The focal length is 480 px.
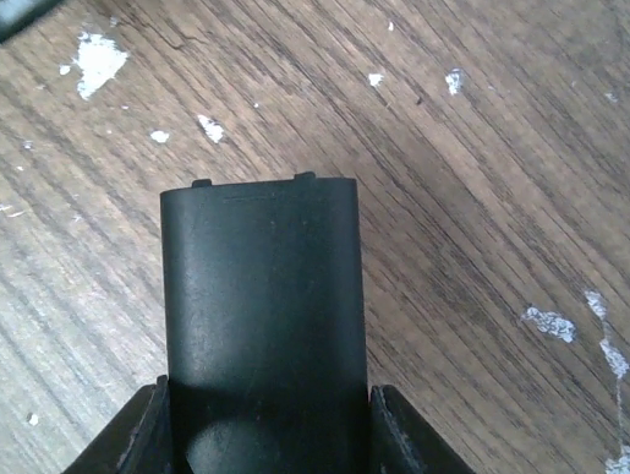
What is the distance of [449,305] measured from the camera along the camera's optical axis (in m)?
0.14

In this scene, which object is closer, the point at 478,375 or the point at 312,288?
the point at 312,288

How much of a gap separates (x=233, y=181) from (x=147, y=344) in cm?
5.7

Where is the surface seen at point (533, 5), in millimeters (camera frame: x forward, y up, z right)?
(149, 70, 66)

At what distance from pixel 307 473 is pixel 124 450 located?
36 mm

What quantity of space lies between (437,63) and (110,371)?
0.14 meters

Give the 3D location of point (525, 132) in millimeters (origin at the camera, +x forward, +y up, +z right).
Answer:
(147, 31, 63)

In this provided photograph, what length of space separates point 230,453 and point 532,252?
10.6 centimetres

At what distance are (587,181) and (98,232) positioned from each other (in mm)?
150

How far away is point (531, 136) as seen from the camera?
0.15 m

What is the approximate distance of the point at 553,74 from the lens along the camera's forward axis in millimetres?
148

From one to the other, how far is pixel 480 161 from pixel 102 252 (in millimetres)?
120

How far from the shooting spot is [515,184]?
0.15 m

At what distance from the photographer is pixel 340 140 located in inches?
5.79

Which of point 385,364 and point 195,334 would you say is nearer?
point 195,334

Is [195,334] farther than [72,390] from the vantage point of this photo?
No

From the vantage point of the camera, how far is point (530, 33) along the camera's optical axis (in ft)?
0.49

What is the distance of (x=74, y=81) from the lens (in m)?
0.15

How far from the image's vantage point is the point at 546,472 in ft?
0.47

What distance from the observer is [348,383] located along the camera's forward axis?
87mm

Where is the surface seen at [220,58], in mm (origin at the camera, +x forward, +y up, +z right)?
(149, 56, -30)
